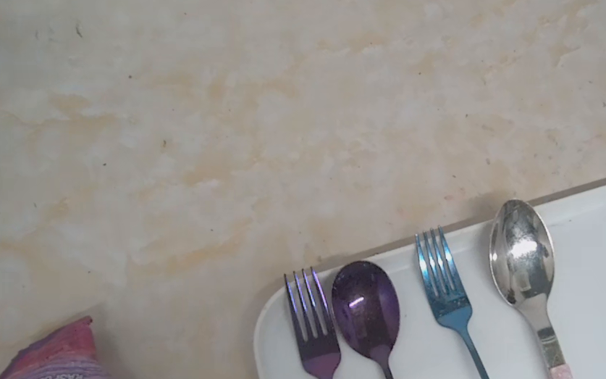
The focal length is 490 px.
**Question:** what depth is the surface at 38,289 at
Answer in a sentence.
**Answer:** From where the picture was taken, the surface at 38,289 is about 31.3 cm away.

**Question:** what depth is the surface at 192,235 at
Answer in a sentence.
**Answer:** From where the picture was taken, the surface at 192,235 is about 31.8 cm away.

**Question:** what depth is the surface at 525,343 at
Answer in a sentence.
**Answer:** From where the picture was taken, the surface at 525,343 is about 26.4 cm away.

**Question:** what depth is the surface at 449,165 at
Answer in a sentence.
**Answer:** From where the picture was taken, the surface at 449,165 is about 32.2 cm away.

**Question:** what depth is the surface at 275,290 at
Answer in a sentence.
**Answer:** From where the picture was taken, the surface at 275,290 is about 29.7 cm away.

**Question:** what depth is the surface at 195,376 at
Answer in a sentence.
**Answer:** From where the picture was taken, the surface at 195,376 is about 28.0 cm away.

